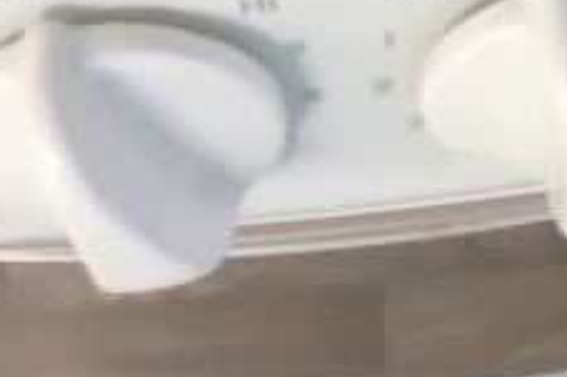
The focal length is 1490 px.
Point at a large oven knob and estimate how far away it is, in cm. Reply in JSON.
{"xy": [136, 131], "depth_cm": 20.9}
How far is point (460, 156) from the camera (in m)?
0.25
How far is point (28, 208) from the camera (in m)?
0.23
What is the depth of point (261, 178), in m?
0.25
